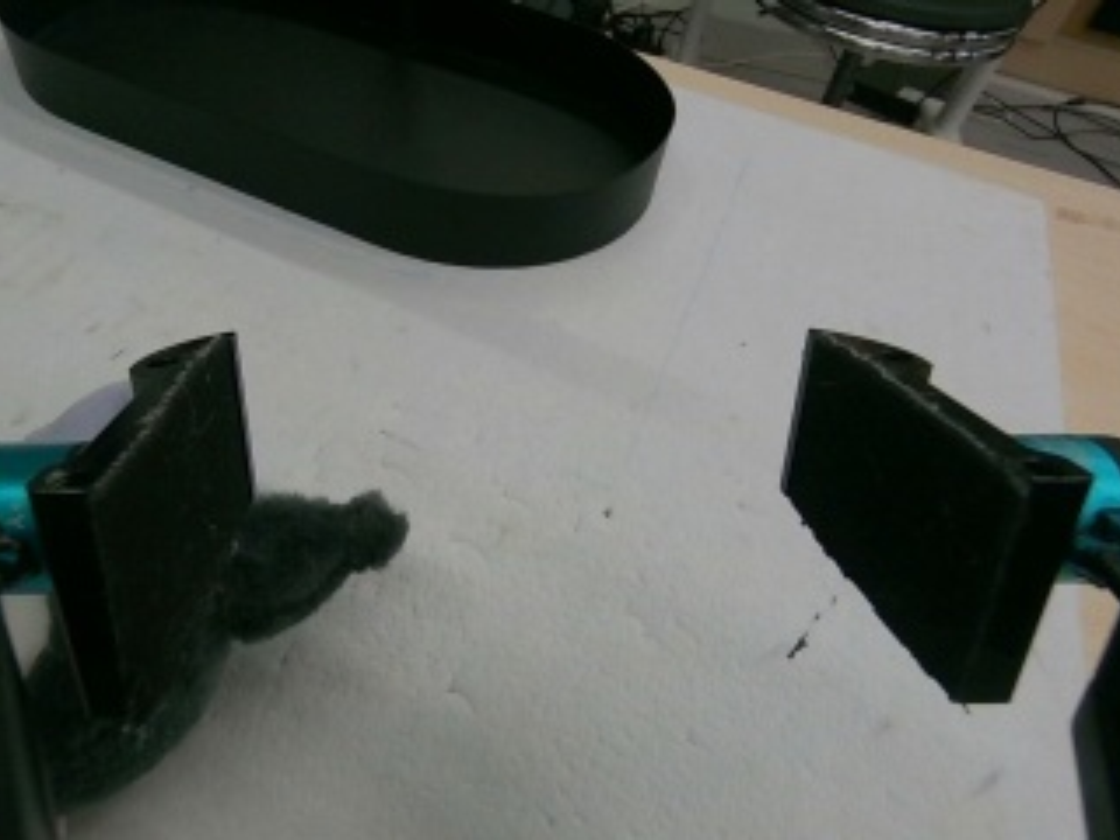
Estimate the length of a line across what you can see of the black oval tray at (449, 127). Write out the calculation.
True size ≈ 22.0 cm
Opposite edges: (106, 133), (666, 133)
Size in pixels = 666 − 106 = 560 px
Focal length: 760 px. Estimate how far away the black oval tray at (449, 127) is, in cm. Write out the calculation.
Depth = focal length × true size ÷ size in pixels = 760 × 22.0 ÷ 560 = 29.9 cm
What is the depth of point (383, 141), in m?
0.31
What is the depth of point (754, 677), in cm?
17.5
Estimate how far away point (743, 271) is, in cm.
27.8
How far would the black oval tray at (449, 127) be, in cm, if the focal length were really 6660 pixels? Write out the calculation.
Depth = focal length × true size ÷ size in pixels = 6660 × 22.0 ÷ 560 = 261.6 cm
